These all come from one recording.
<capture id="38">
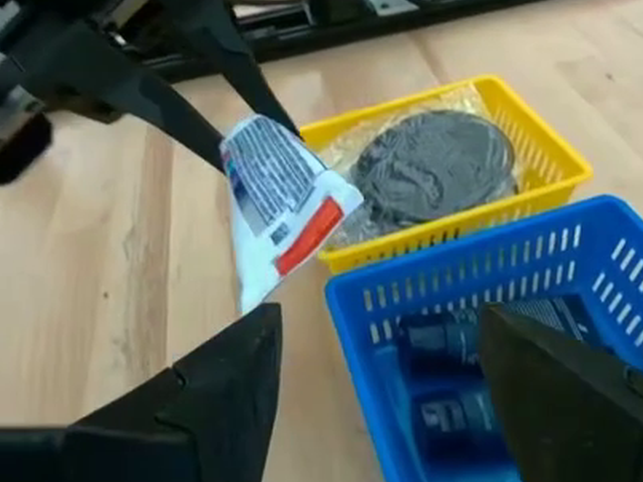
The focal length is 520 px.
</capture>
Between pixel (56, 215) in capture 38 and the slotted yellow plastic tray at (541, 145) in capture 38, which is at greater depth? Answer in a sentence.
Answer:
Of pixel (56, 215) in capture 38 and the slotted yellow plastic tray at (541, 145) in capture 38, the one farther from the camera is pixel (56, 215) in capture 38.
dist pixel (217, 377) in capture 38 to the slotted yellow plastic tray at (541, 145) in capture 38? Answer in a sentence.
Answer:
The distance of pixel (217, 377) in capture 38 from the slotted yellow plastic tray at (541, 145) in capture 38 is about 273 millimetres.
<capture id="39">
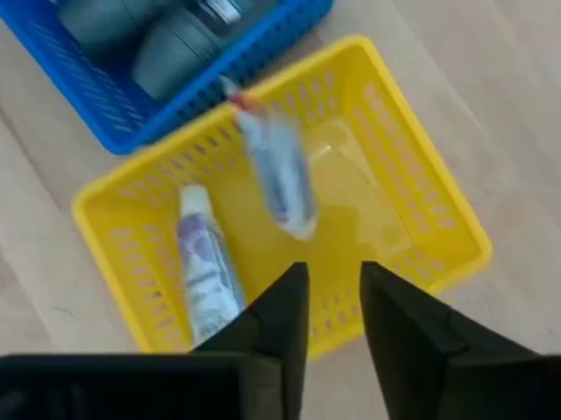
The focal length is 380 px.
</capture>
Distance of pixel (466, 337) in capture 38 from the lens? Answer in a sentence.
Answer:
The distance from the camera to pixel (466, 337) in capture 38 is 243 millimetres.
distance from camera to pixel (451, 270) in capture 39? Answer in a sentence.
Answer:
The photo places pixel (451, 270) in capture 39 at a depth of 153 millimetres.
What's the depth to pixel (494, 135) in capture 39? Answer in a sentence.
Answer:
The camera sees pixel (494, 135) in capture 39 at a depth of 205 millimetres.
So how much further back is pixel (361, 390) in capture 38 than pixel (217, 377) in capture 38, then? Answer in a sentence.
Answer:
Depth-wise, pixel (361, 390) in capture 38 exceeds pixel (217, 377) in capture 38 by 131 millimetres.
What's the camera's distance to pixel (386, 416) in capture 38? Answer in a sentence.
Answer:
In camera coordinates, pixel (386, 416) in capture 38 has a depth of 226 millimetres.
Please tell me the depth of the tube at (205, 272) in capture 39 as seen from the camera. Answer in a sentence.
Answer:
The tube at (205, 272) in capture 39 lies at roughly 187 millimetres from the camera.
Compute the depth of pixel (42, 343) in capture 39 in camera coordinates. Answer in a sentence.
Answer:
Pixel (42, 343) in capture 39 sits 235 millimetres from the camera.
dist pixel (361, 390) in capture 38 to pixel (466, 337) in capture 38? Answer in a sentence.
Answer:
Pixel (466, 337) in capture 38 lies at a distance from pixel (361, 390) in capture 38 of about 68 millimetres.
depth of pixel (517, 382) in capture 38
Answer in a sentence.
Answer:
From where the picture was taken, pixel (517, 382) in capture 38 is about 88 millimetres away.
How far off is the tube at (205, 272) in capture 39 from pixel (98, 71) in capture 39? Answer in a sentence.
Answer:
The direct distance between pixel (98, 71) in capture 39 and the tube at (205, 272) in capture 39 works out to 128 millimetres.
